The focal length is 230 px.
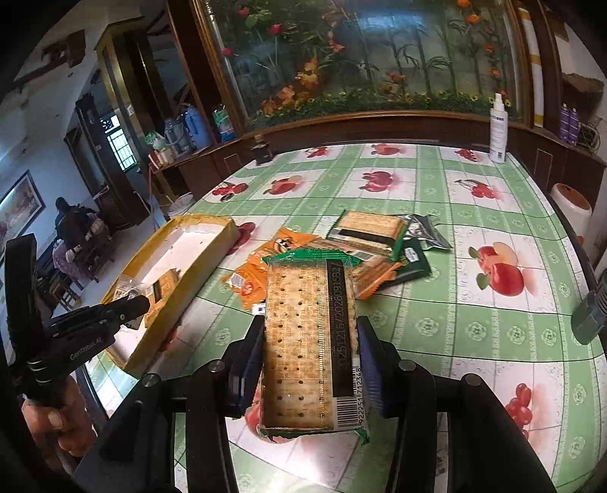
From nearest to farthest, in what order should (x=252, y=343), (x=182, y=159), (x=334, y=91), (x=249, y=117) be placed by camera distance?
(x=252, y=343) → (x=334, y=91) → (x=249, y=117) → (x=182, y=159)

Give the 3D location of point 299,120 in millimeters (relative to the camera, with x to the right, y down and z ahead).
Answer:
(-62, -840, 1211)

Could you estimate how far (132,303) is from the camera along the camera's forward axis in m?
0.175

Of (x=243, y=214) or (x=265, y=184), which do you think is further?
(x=265, y=184)

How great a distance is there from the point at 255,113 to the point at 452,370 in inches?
65.07

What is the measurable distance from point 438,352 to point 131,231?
4.084 m

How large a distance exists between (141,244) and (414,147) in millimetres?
3083

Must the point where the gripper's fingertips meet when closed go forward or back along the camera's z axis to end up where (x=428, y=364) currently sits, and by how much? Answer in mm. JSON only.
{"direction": "forward", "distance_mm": 41}

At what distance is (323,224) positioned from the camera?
352 mm

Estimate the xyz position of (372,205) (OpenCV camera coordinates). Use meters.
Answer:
(0.100, -0.090, 0.358)

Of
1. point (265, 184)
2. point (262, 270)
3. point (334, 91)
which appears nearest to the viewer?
point (262, 270)

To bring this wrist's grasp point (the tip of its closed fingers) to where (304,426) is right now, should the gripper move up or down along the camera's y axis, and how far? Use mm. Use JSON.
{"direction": "down", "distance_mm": 30}

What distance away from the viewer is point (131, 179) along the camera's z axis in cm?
313.5

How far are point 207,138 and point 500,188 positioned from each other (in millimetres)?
1785

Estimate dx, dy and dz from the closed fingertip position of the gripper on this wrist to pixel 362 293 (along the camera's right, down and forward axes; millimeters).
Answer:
(44, -9, 68)

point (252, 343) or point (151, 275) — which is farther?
point (151, 275)

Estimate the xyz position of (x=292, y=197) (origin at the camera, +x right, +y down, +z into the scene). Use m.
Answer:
(-0.034, -0.125, 0.445)

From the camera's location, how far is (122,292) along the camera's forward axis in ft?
0.975

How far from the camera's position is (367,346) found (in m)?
0.090

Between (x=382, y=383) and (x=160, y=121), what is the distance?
253.7cm

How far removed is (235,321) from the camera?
0.258 meters

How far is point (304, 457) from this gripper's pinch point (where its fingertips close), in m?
0.120

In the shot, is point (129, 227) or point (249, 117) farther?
point (129, 227)

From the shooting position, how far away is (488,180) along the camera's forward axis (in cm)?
34.1

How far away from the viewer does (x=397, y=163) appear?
46.0 centimetres

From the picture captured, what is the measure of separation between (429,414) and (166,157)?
7.283 feet

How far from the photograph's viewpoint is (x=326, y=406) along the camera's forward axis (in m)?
0.083
